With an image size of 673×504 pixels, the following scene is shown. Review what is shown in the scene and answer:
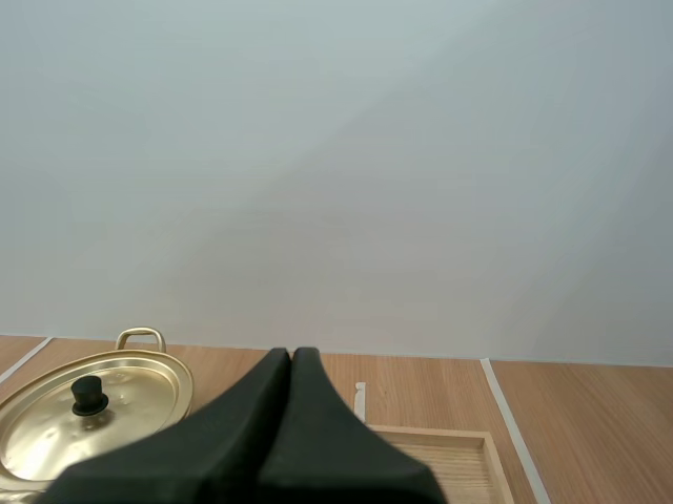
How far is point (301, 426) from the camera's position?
0.07 meters

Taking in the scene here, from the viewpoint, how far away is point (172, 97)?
17.06 inches

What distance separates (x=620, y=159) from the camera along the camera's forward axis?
16.79 inches

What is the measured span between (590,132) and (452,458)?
356 millimetres

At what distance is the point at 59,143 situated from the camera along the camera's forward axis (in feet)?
1.52

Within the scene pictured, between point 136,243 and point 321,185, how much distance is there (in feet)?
0.81

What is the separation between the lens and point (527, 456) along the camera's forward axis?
0.40 metres

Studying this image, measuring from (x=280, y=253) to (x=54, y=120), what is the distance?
294 millimetres

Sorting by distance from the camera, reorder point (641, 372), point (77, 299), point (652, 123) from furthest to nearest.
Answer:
point (77, 299) → point (641, 372) → point (652, 123)

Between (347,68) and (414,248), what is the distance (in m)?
0.21

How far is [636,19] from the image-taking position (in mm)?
375

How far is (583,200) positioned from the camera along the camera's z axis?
44.7 cm

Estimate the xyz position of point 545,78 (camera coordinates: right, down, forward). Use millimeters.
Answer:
(204, -177, 400)

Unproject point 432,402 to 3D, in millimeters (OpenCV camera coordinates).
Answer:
(107, 169, 466)

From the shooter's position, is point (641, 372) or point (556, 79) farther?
point (641, 372)

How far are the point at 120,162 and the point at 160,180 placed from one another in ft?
0.16

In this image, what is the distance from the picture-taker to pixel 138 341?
0.57 metres

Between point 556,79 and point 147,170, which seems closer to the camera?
point 556,79

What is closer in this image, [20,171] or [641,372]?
[20,171]

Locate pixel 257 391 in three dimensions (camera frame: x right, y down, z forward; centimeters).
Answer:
(-1.7, 2.8, 8.3)

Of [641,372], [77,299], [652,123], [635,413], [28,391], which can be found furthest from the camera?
[77,299]

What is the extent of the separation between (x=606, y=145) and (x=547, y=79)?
0.317 ft

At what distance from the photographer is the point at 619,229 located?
1.499ft
